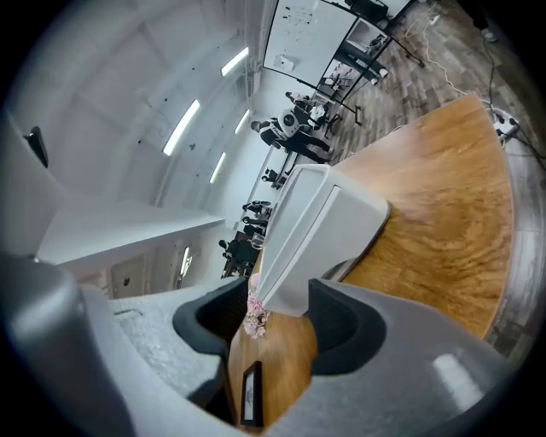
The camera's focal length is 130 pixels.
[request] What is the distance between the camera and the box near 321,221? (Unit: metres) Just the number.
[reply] 0.106
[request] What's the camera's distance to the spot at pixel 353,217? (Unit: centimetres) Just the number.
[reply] 10.3
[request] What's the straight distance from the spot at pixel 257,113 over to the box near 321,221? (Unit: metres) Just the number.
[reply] 7.173
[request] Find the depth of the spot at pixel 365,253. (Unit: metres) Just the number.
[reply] 0.119
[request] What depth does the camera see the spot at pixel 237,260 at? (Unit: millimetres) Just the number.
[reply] 2059
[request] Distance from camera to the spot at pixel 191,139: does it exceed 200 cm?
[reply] Yes.
